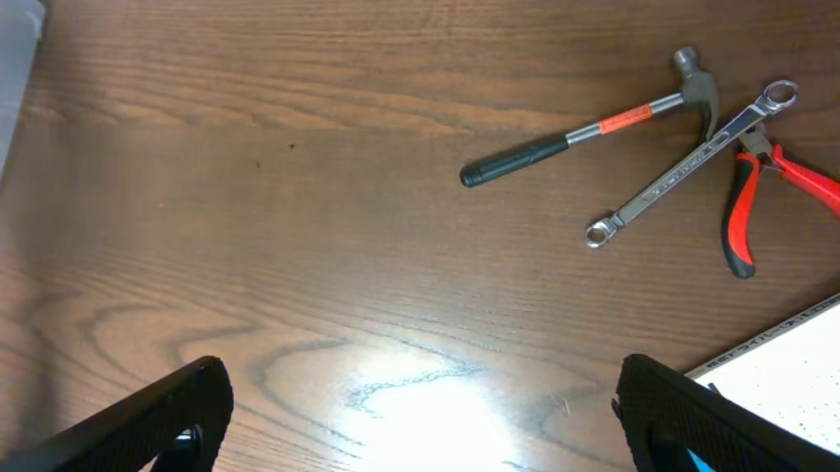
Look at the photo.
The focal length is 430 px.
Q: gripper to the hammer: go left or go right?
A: Easy: right.
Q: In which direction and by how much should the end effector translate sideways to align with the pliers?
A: Probably 8.9 inches to the right.
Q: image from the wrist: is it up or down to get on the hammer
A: Direction: up.
